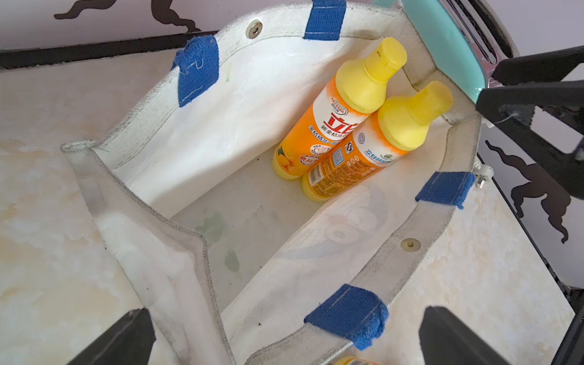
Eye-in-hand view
(1) Which object, pixel x=500, y=159 or pixel x=87, y=295, has more distance to the camera?
Options: pixel x=500, y=159 | pixel x=87, y=295
Solution: pixel x=500, y=159
(2) Which of pixel x=116, y=23 and pixel x=72, y=226 is the camera farther from?
Options: pixel x=72, y=226 | pixel x=116, y=23
Solution: pixel x=116, y=23
(3) Let me know the depth of pixel x=358, y=124.
Options: 0.86 m | 0.31 m | 0.43 m | 0.61 m
Solution: 0.31 m
(4) Are the camera and pixel x=221, y=152 separated by more than 0.7 m?
Options: No | Yes
Solution: No
(5) What's the camera depth reading for pixel x=259, y=203?
Options: 0.72 m | 1.23 m | 0.42 m
Solution: 0.42 m
(6) Quick check: how far is pixel x=358, y=124 from pixel x=72, y=226?
Options: 0.49 m | 0.32 m | 0.21 m
Solution: 0.32 m
